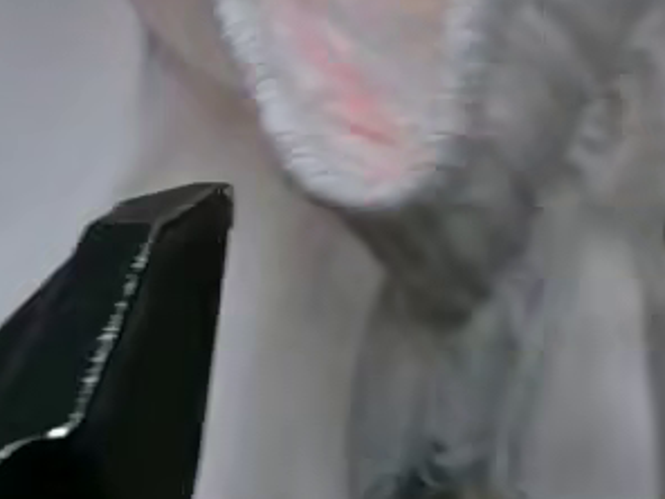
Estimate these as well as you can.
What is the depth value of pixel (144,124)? Pixel (144,124) appears at a camera distance of 0.221 m.
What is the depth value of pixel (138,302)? Pixel (138,302) appears at a camera distance of 0.069 m.
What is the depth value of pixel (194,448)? Pixel (194,448) appears at a camera distance of 0.084 m.
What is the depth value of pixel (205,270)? Pixel (205,270) appears at a camera distance of 0.089 m.
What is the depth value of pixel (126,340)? Pixel (126,340) appears at a camera distance of 0.067 m.
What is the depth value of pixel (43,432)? Pixel (43,432) appears at a camera distance of 0.061 m.
